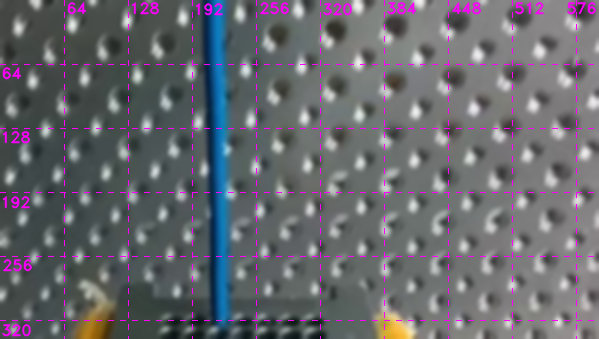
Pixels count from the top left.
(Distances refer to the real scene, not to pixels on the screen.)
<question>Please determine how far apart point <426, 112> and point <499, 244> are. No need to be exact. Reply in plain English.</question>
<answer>About 7 centimetres apart.</answer>
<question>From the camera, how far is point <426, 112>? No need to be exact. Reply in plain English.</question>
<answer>Roughly 29 centimetres.</answer>
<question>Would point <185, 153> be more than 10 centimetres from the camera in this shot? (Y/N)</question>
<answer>Y</answer>
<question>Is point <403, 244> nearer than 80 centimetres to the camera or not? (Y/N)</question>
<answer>Y</answer>
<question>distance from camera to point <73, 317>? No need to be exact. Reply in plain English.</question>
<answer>Depth: 34 centimetres.</answer>
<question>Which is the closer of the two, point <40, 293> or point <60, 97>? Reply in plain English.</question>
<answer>Point <60, 97> is the nearer one.</answer>
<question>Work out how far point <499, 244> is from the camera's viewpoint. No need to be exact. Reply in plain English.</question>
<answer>It's about 32 centimetres away.</answer>
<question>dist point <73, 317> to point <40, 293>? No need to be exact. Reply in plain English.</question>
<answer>Somewhere around 2 centimetres.</answer>
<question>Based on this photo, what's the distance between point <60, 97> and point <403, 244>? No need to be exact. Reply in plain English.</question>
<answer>About 15 centimetres, straight-line.</answer>
